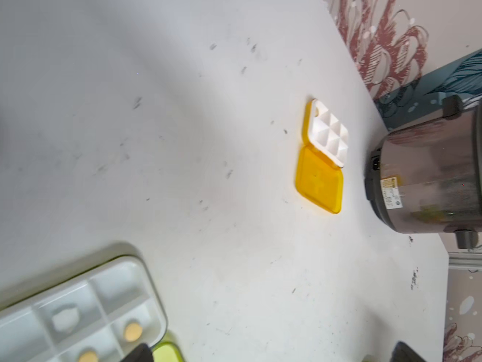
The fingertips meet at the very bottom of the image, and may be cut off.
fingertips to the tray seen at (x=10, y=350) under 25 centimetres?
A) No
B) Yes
B
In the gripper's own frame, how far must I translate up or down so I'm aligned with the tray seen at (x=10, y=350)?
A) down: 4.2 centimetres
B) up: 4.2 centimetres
A
